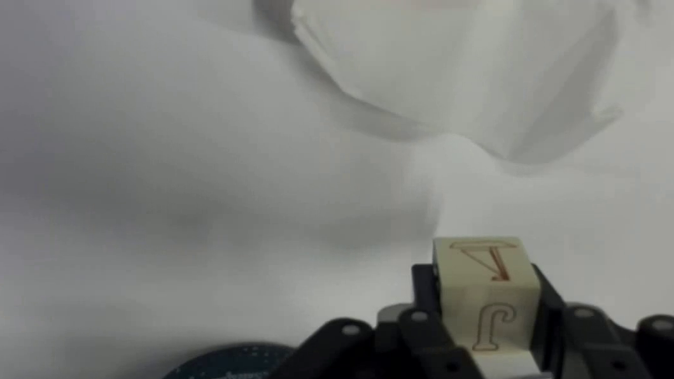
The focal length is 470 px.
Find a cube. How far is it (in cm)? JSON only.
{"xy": [485, 272], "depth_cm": 14.4}
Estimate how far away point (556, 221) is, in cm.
21.5
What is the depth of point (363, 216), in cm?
18.7
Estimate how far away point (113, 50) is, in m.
0.137
